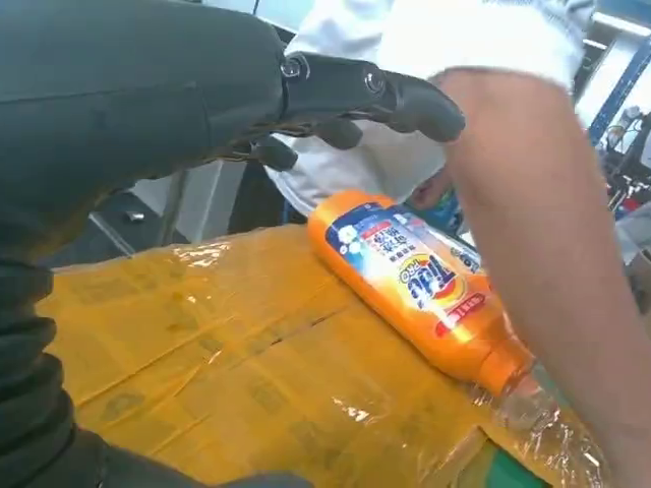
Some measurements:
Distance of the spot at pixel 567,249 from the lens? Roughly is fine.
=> 23 cm
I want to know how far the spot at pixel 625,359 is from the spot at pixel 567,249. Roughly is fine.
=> 7 cm
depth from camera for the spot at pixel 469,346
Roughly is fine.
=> 38 cm
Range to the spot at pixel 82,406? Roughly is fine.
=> 25 cm
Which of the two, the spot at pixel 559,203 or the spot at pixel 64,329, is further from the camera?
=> The spot at pixel 64,329
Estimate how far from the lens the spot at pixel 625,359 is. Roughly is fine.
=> 23 cm
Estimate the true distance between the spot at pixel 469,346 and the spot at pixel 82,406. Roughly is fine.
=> 29 cm
